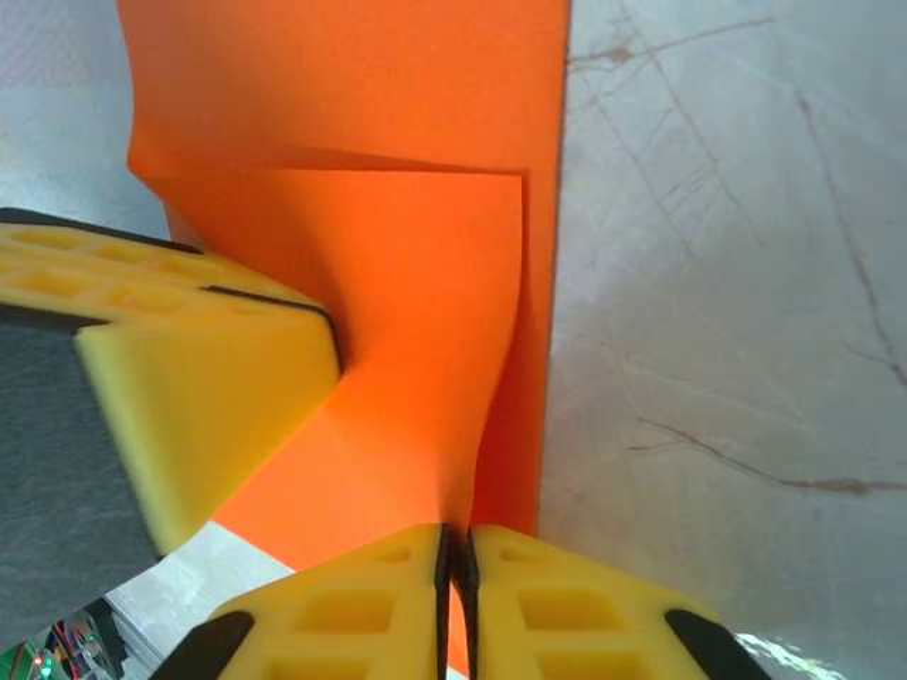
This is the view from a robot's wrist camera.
**Question:** State the gripper-frame displacement from the fingertips to the thin bright orange paper at pixel <427, 258>. (in centimetres) Return JSON. Positive means left and up and forward.
**Answer:** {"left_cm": 0.4, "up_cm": 4.7, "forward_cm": 1.2}

